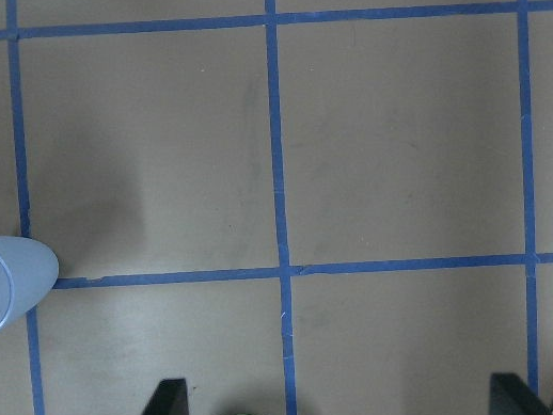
point (x=293, y=136) distance from viewpoint - 468mm
point (x=537, y=253) camera distance - 465mm
spatial distance point (x=442, y=397) to point (x=293, y=136) - 295mm
point (x=254, y=14) depth value - 463mm
camera range to point (x=398, y=104) - 461mm
